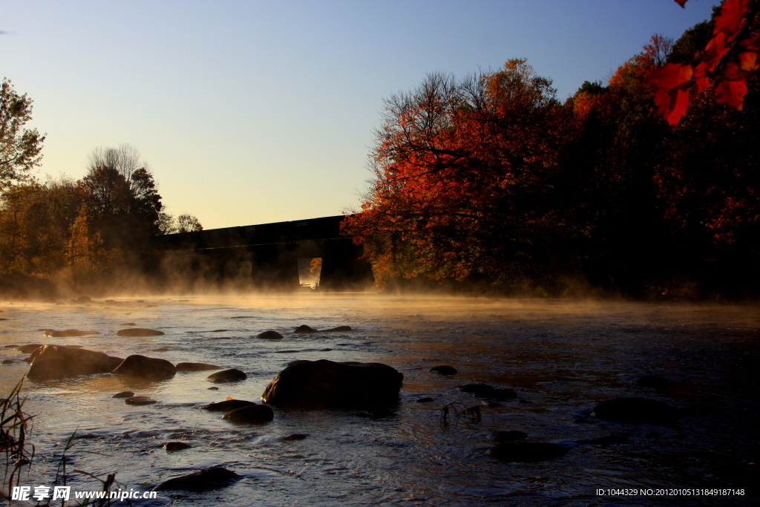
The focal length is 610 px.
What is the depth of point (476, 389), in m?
6.920
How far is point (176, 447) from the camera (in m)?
4.832
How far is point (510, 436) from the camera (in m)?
5.102
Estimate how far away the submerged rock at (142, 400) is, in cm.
655.3
